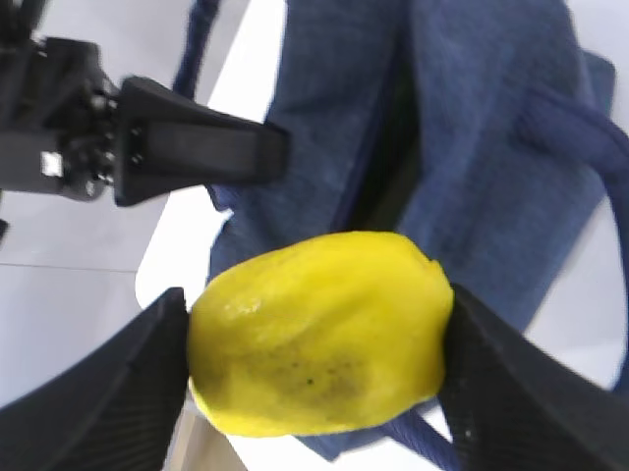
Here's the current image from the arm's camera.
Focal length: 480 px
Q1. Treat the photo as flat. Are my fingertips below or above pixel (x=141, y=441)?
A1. above

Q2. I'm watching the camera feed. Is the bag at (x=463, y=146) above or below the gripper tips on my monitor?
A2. above

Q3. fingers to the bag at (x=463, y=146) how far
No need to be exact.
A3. about 92 millimetres

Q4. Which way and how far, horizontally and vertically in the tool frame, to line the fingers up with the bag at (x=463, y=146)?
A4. right: 56 millimetres, up: 24 millimetres

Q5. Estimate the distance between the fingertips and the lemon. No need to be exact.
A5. about 21 millimetres

